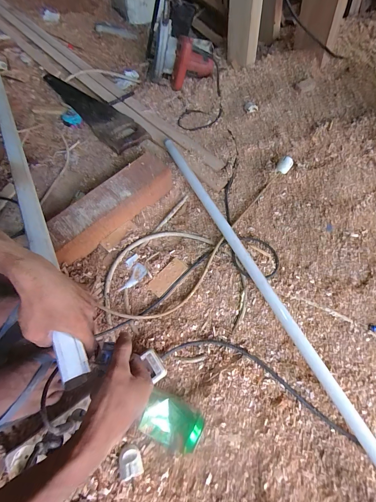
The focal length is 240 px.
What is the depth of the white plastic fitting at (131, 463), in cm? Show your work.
Endpoints: (129, 444), (129, 480)
True size ≈ 5.7 cm
Size in the image = 480 − 444 = 36 px
Distance from the camera = focal length × true size / size in the image = 240 × 5.7 / 36 = 38.0 cm
